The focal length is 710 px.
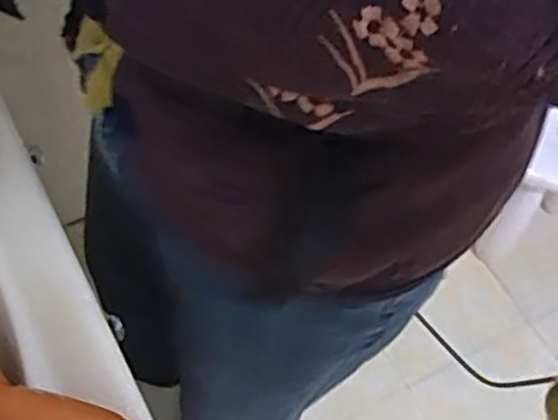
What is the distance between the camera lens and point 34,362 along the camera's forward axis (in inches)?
22.61

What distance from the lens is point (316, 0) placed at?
0.244 m

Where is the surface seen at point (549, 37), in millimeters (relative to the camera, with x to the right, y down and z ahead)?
(77, -49, 218)

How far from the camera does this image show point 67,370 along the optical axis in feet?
1.909

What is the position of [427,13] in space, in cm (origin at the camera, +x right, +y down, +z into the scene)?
(4.5, -6.1, 22.9)

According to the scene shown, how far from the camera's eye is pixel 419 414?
4.642 ft

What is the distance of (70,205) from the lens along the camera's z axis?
0.608 metres

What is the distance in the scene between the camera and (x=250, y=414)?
2.109 ft

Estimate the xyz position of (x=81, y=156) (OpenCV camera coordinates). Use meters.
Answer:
(-0.173, -0.047, 0.608)

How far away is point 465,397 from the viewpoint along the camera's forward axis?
4.693ft

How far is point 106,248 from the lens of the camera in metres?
0.628

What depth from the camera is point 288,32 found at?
0.267 metres
